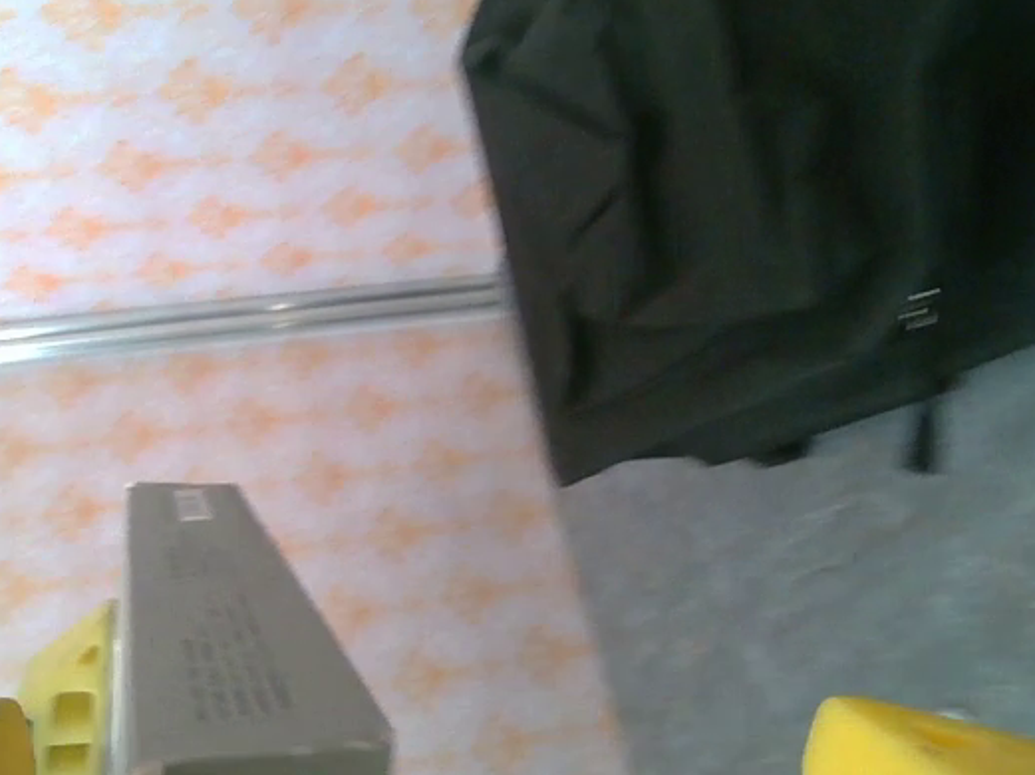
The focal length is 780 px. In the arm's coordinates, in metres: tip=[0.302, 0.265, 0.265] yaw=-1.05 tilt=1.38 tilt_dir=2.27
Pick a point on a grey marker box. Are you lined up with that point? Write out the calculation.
Grey marker box: at (251, 736)
Where the gripper would land if lowered vertically: (418, 734)
Offset right in the picture ≈ -0.007 m
Offset up in the picture ≈ -0.004 m
Picture right, in the arm's axes = (cos(yaw), sin(yaw)) = (cos(-1.05), sin(-1.05)) = (0.498, -0.867)
Picture up, in the arm's axes = (-sin(yaw), cos(yaw)) = (0.867, 0.498)
Move = offset right · picture right + offset up · picture up = -0.007 · (0.498, -0.867) + (-0.004) · (0.867, 0.498) = (-0.007, 0.004) m
New position = tip + move = (0.302, 0.265) + (-0.007, 0.004) = (0.295, 0.269) m
Length of the move = √((-0.007)² + 0.004²) = 0.008 m
Lined up (within 0.02 m)? 0.008 < 0.02, so yes
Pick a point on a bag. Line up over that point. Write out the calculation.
Bag: at (767, 179)
Where the gripper would land if lowered vertically: (418, 734)
Offset right in the picture ≈ -0.179 m (measured parallel to the ground, though from here the point appears right of the landing spot)
Offset up in the picture ≈ 0.003 m
Picture right, in the arm's axes = (cos(yaw), sin(yaw)) = (cos(-1.05), sin(-1.05)) = (0.498, -0.867)
Picture up, in the arm's axes = (-sin(yaw), cos(yaw)) = (0.867, 0.498)
Move = offset right · picture right + offset up · picture up = -0.179 · (0.498, -0.867) + 0.003 · (0.867, 0.498) = (-0.087, 0.157) m
New position = tip + move = (0.302, 0.265) + (-0.087, 0.157) = (0.215, 0.422) m
Length of the move = √((-0.087)² + 0.157²) = 0.179 m
Lined up already (within 0.02 m)? 0.179 ≥ 0.02, so no
